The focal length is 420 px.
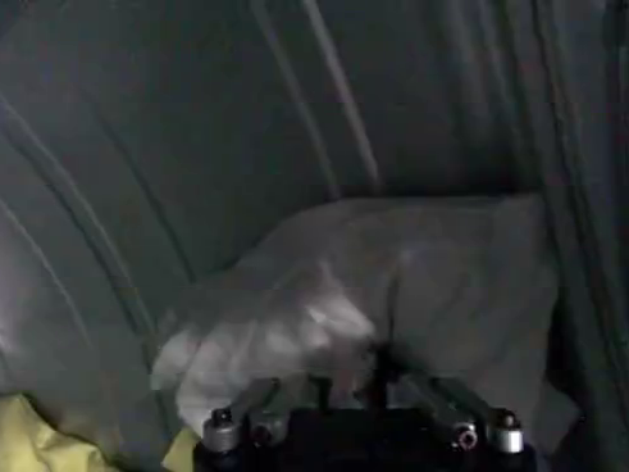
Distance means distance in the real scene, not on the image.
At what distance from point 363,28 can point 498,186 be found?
103 millimetres

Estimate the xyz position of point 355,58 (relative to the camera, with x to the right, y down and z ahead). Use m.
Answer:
(0.021, -0.089, 0.212)

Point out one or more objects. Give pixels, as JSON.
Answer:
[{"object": "white-grey cloth", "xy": [388, 302]}, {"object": "yellow-green garment", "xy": [9, 436]}]

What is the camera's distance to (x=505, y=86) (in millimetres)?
193

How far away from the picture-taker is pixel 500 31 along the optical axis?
0.599 ft

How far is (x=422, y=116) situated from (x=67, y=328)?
36.9cm

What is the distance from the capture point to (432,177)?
0.22 m

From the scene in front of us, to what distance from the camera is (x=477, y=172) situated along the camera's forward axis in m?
0.21

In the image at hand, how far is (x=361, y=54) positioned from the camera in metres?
0.21

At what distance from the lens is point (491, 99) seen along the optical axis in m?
0.20

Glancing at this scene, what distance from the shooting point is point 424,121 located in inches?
8.33

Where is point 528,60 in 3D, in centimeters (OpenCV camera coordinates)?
(9.4, -7.7, 18.3)

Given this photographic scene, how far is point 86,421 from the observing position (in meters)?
0.41

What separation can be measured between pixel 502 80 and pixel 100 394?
0.41 m

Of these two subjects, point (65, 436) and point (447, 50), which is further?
point (65, 436)

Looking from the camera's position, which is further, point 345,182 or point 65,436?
point 65,436

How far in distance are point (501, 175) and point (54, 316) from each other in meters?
0.40
